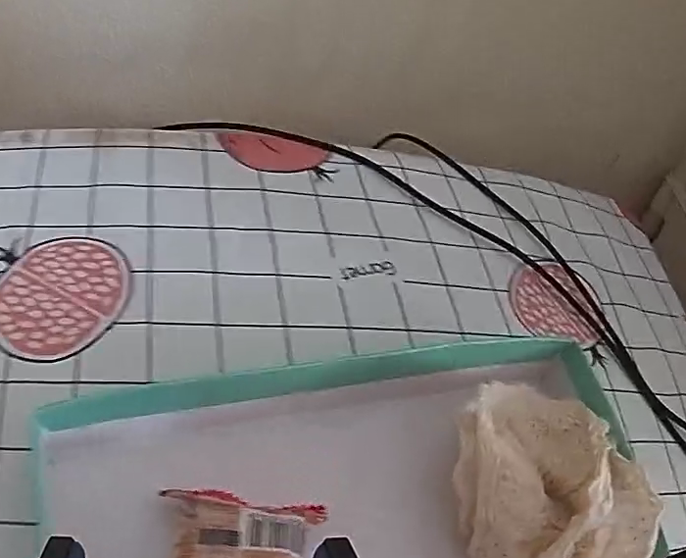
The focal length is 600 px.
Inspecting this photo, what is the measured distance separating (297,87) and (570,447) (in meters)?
0.29

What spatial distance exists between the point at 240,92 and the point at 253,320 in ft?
0.67

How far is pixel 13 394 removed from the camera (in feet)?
0.67

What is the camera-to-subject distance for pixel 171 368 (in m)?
0.23

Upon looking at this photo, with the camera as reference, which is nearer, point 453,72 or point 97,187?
point 97,187

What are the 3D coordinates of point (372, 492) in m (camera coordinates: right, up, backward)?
(0.013, -0.079, -0.217)

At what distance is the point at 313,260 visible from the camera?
29.3cm

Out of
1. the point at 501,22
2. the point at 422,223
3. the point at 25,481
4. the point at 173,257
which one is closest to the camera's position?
the point at 25,481

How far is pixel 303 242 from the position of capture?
0.30 m

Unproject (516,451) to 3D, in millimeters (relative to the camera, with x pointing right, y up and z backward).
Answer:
(65, -58, -205)

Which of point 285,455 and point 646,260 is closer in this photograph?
point 285,455

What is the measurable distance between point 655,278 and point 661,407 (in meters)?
0.11

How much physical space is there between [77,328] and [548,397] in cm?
21.1

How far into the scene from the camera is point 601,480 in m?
0.19

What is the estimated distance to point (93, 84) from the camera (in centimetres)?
36.7

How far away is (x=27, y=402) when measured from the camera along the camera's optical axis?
20.4 centimetres

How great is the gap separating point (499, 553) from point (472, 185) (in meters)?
0.24

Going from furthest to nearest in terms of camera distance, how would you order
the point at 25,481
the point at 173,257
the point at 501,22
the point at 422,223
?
the point at 501,22
the point at 422,223
the point at 173,257
the point at 25,481

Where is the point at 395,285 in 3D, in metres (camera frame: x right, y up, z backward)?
(0.026, -0.003, -0.297)

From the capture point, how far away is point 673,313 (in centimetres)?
36.4

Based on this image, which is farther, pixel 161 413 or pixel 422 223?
pixel 422 223

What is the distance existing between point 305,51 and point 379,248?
159 millimetres

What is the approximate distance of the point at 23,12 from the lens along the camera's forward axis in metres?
0.32
